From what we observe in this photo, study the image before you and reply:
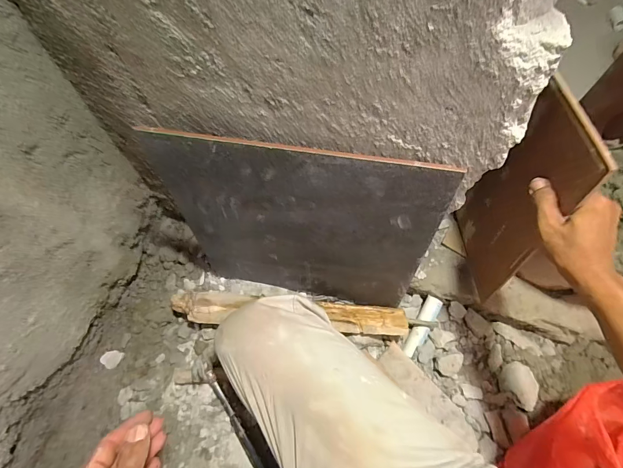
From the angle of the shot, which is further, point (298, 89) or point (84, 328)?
point (84, 328)

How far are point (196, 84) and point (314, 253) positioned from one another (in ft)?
1.02

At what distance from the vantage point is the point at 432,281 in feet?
2.30

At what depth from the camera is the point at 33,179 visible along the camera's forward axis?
45.4 cm

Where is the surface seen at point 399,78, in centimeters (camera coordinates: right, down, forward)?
(7.8, -13.8, 29.5)

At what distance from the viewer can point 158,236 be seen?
789 mm

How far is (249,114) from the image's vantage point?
40.1 centimetres

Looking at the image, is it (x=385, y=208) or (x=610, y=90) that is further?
(x=610, y=90)

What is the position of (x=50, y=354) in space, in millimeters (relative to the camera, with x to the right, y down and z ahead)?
(-448, 207, 568)

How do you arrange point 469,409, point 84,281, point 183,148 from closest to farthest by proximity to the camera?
point 183,148
point 84,281
point 469,409

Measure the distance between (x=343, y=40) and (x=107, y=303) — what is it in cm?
68.0

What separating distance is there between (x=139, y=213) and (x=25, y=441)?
0.45 meters

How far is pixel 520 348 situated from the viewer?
70.2 cm

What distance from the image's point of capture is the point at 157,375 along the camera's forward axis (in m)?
0.68

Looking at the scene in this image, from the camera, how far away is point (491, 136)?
1.035ft

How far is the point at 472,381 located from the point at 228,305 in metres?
0.53

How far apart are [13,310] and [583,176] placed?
73.7 cm

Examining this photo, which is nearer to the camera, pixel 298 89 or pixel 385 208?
pixel 298 89

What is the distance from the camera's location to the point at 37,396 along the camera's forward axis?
58.2 centimetres

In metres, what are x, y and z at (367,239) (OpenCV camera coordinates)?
(0.085, 0.008, 0.499)

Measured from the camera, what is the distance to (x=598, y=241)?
352 mm

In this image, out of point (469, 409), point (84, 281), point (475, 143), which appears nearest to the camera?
point (475, 143)

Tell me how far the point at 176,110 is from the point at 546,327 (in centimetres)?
78.4
